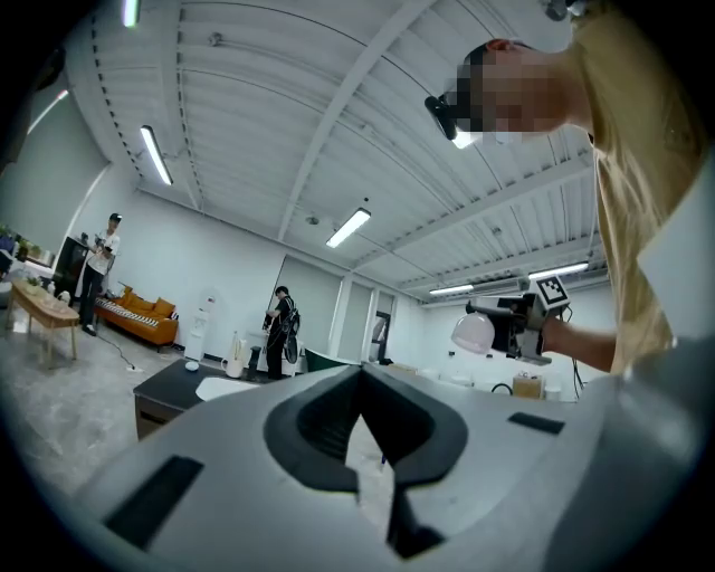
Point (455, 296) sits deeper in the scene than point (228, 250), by 6.1 ft.
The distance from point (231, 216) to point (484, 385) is 22.7 ft.
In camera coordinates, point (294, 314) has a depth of 8.3 ft.
